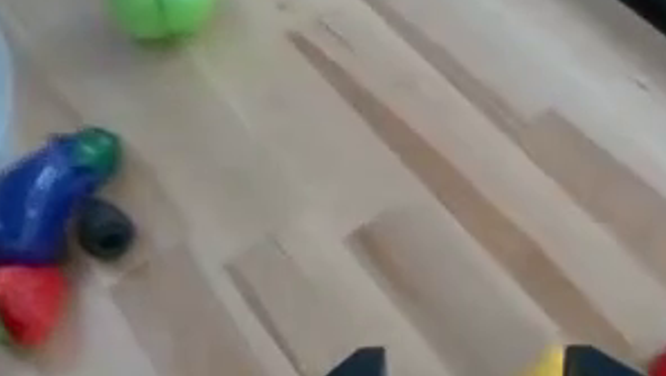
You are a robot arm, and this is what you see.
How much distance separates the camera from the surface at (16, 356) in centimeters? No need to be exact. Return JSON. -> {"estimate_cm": 30}
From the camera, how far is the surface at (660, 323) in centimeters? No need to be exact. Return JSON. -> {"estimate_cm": 27}
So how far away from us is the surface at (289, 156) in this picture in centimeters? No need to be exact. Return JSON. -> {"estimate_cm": 34}
